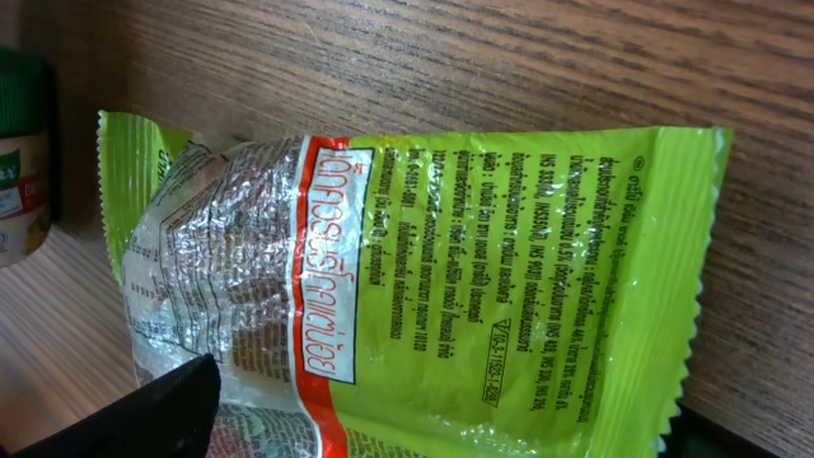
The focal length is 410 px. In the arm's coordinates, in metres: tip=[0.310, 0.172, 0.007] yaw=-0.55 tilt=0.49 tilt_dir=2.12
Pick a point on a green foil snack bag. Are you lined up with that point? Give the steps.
Green foil snack bag: pixel (430, 286)
Spot straight below the gripper: (402, 379)
Offset right in the image ≈ 0.011 m
Offset up in the image ≈ 0.028 m
Image right, in the arm's axes = (cos(yaw), sin(yaw)) = (cos(-0.55), sin(-0.55)) = (0.853, -0.523)
Image up, in the arm's axes = (-sin(yaw), cos(yaw)) = (0.523, 0.853)
Move = offset right * image right + offset up * image up = 0.011 * (0.853, -0.523) + 0.028 * (0.523, 0.853) = (0.024, 0.018) m
Goal = tip + move = (0.310, 0.172) + (0.024, 0.018) = (0.334, 0.190) m
Length of the move = sqrt(0.024^2 + 0.018^2) = 0.030 m
Lined up (within 0.02 m)? 0.030 >= 0.02, so no
